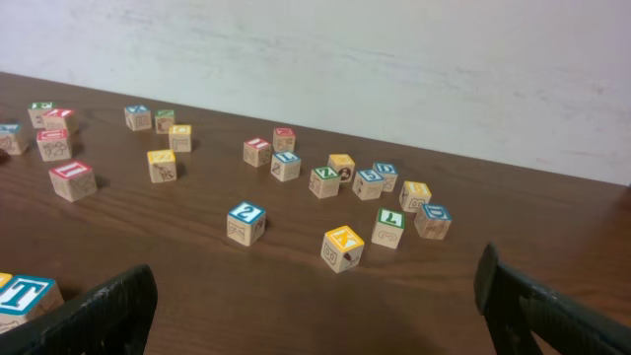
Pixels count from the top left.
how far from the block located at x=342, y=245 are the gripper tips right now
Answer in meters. roughly 0.223 meters
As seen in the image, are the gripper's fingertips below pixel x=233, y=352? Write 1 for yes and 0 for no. 0
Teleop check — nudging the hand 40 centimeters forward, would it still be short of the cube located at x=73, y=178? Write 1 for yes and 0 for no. 0
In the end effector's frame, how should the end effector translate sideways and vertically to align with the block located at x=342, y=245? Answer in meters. right 0.028 meters, down 0.120 meters
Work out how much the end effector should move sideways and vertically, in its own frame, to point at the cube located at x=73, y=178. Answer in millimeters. left 259 millimeters, down 73 millimeters
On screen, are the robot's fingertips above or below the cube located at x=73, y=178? below
